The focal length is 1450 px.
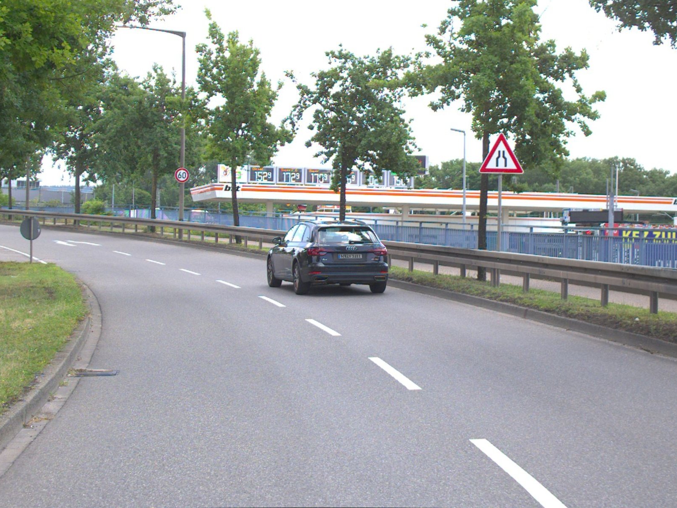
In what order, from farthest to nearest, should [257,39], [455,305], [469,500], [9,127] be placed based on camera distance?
[257,39] > [9,127] > [455,305] > [469,500]

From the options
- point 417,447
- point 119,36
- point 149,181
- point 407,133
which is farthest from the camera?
point 149,181

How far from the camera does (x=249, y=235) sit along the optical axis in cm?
5233

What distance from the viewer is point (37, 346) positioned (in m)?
15.4

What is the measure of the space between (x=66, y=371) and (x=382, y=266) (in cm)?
1399

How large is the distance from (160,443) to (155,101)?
177 ft

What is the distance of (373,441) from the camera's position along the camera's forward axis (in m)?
10.0

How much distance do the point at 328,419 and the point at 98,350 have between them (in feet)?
20.7

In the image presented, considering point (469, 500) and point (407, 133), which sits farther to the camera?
point (407, 133)

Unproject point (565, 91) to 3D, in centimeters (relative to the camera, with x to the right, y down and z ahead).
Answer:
(441, -314, 2820)

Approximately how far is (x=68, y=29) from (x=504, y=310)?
31.3 feet

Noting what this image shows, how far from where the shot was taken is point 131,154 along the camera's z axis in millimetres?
73846

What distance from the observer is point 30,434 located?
10.5m

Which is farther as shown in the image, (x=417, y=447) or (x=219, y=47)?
(x=219, y=47)

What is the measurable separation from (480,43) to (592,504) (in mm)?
20709

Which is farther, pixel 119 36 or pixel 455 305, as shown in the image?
pixel 455 305

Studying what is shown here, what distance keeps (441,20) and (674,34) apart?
1149 centimetres

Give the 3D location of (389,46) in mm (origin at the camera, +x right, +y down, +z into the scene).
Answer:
(1455, -5831, 41096)

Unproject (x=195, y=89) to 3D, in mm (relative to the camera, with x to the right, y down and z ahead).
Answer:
(-6275, -7140, 63420)

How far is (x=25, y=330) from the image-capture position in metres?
17.8

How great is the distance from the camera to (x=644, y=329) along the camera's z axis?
17.5m

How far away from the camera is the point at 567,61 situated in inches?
1108

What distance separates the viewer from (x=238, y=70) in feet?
171
